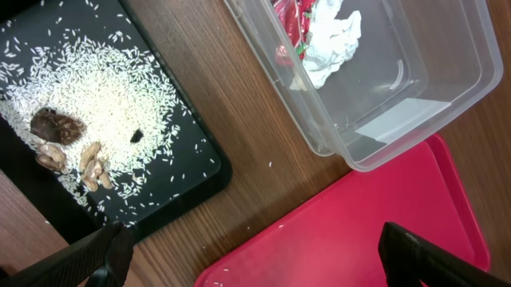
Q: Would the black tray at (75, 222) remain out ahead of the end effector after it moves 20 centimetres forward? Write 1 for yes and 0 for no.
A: 0
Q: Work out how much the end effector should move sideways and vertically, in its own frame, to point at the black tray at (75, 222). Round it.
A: You'd move 21 centimetres to the left and 14 centimetres down.
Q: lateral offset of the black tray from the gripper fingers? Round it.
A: Probably 21 centimetres to the left.
